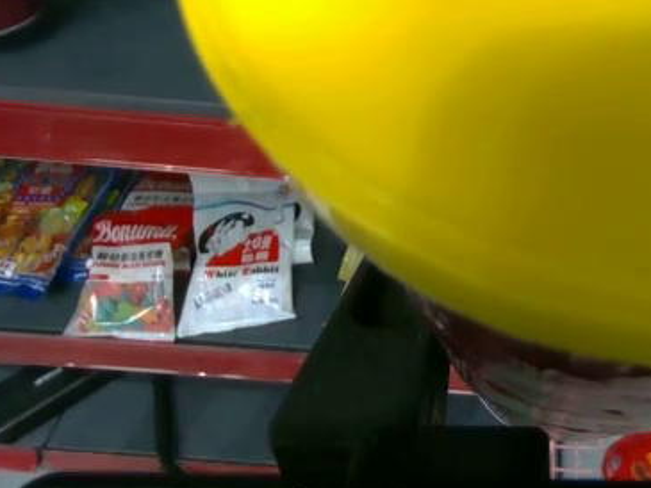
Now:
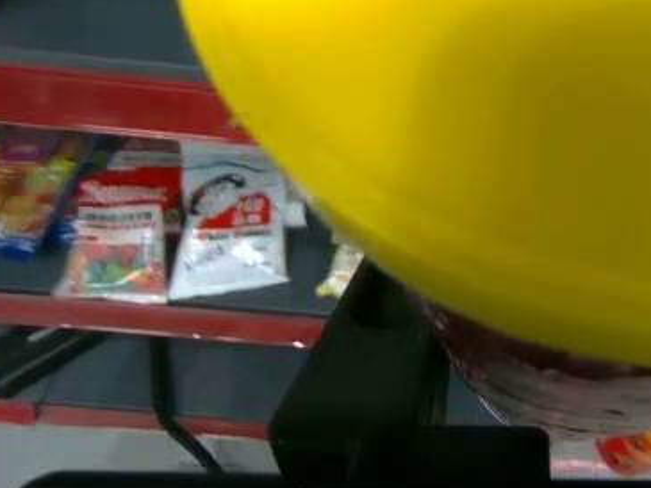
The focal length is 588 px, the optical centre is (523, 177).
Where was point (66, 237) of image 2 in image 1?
[78, 277]
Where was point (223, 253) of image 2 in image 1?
[231, 291]
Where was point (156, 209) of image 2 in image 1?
[166, 247]
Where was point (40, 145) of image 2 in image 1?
[55, 186]
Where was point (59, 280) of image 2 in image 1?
[70, 320]
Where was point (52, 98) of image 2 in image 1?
[77, 135]
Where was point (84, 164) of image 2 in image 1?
[98, 205]
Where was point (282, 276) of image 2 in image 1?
[288, 313]
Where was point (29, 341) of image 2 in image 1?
[35, 384]
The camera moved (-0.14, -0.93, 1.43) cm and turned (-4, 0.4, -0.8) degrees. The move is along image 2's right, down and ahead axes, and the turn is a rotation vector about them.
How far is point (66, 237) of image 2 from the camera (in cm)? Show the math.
Match in image 1: (78, 277)
Lens distortion: small
With the camera's turn undone = (78, 277) rotated by (4, -0.4, 0.8) degrees = (75, 229)
Disparity in x = 75 - 66 = 9 px, too small to triangulate
Depth by eye ≈ 72.6 cm
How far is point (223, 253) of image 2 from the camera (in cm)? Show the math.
Match in image 1: (231, 291)
Lens distortion: small
With the camera's turn undone = (231, 291) rotated by (4, -0.4, 0.8) degrees = (228, 245)
Disparity in y = 245 - 253 = -8 px, too small to triangulate
Depth by eye ≈ 71.4 cm
